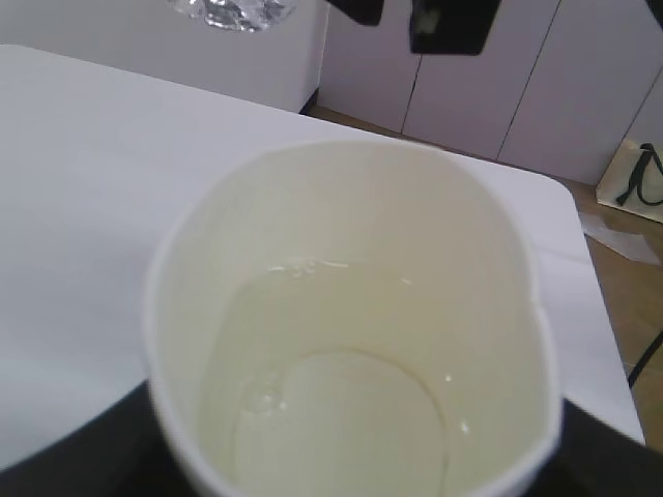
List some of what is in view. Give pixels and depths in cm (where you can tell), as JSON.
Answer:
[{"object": "paper cup", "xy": [352, 260]}, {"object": "bag", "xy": [637, 181], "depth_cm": 196.1}]

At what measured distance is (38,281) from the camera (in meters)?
0.292

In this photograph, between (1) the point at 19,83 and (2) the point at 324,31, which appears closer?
(1) the point at 19,83

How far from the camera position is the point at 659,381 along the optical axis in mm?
1298

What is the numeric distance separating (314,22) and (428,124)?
0.620 m

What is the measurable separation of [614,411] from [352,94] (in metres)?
1.956

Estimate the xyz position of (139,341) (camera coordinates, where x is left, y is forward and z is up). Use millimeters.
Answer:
(102, 271, -58)

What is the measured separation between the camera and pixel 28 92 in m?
0.466

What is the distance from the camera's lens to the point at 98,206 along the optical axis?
0.354 metres

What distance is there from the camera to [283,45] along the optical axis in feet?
4.921

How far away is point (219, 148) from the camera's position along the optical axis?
441 mm

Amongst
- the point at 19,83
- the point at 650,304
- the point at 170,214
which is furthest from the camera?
the point at 650,304

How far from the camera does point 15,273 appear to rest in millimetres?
294

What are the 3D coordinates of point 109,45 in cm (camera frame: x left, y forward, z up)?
(31.2, 72.1, 26.1)

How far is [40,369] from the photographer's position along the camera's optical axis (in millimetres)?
248

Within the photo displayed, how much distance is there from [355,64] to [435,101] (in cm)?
35.1

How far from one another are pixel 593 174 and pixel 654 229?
30.6 centimetres

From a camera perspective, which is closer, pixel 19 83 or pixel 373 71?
pixel 19 83
